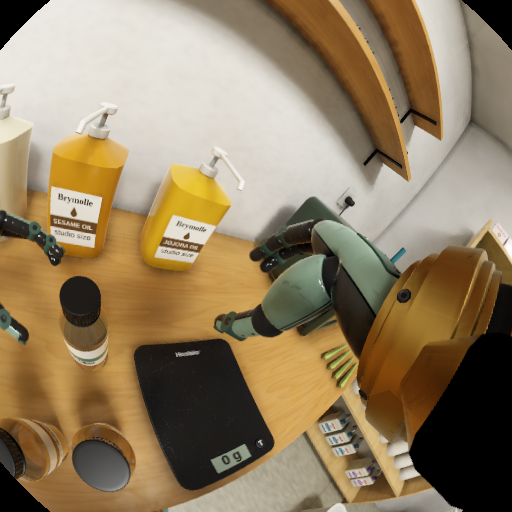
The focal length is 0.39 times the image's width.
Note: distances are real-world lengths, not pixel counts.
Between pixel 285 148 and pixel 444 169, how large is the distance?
4.571 feet

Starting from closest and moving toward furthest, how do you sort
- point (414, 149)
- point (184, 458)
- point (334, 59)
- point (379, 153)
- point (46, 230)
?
point (184, 458), point (46, 230), point (334, 59), point (379, 153), point (414, 149)

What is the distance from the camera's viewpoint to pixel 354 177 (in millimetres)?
669

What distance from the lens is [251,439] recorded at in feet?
0.674

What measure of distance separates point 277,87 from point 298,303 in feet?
1.547

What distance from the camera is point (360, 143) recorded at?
0.542 meters

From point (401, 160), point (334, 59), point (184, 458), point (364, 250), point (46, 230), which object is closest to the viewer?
point (364, 250)

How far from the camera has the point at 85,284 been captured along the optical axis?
115mm

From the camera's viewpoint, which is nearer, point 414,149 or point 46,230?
point 46,230

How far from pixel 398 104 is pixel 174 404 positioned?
3.324ft

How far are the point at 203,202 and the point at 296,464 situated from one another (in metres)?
1.625

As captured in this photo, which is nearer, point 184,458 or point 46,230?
point 184,458

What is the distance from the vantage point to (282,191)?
59.0 cm

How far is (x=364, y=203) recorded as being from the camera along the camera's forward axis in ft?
2.761

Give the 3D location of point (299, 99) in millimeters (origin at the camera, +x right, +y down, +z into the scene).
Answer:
(106, -381, 368)

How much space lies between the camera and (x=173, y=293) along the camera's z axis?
34.9 cm

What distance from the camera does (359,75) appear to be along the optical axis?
261 millimetres

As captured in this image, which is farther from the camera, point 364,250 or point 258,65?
point 258,65

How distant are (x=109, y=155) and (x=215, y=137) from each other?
0.252 m

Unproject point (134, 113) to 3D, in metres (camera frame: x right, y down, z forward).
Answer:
(-0.234, -0.275, 0.260)

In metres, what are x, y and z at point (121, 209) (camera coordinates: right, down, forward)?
(-0.329, -0.114, 0.398)

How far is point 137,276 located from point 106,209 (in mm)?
137

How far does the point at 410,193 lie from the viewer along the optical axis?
99.4 centimetres
